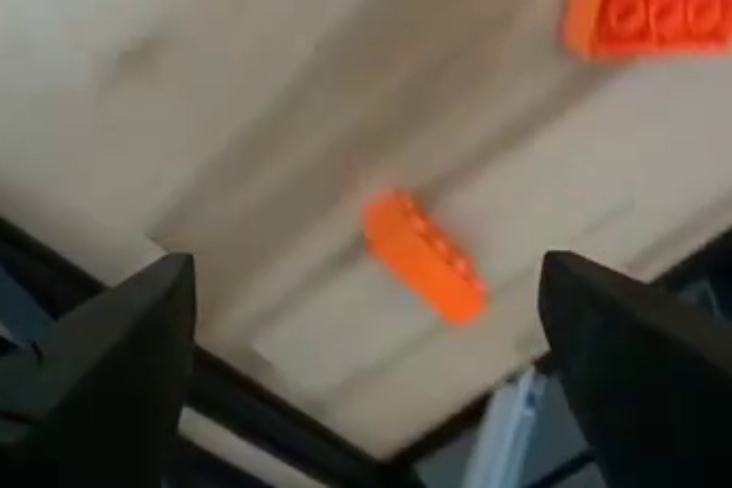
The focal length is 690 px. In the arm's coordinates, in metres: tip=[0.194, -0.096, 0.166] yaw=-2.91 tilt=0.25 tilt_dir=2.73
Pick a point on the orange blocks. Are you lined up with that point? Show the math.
Orange blocks: at (425, 253)
Where the gripper would land: (242, 7)
Offset right in the picture ~ 0.072 m
Offset up in the picture ~ -0.106 m
Picture right, in the arm's axes = (cos(yaw), sin(yaw)) = (cos(-2.91), sin(-2.91)) = (-0.973, -0.230)
Picture up, in the arm's axes = (-sin(yaw), cos(yaw)) = (0.230, -0.973)
Move = offset right * picture right + offset up * picture up = 0.072 * (-0.973, -0.230) + (-0.106) * (0.230, -0.973) = (-0.094, 0.087) m
Goal = tip + move = (0.194, -0.096) + (-0.094, 0.087) = (0.100, -0.009) m
Distance to move = sqrt((-0.094)**2 + 0.087**2) = 0.128 m
Lined up (within 0.02 m)? 0.128 >= 0.02, so no
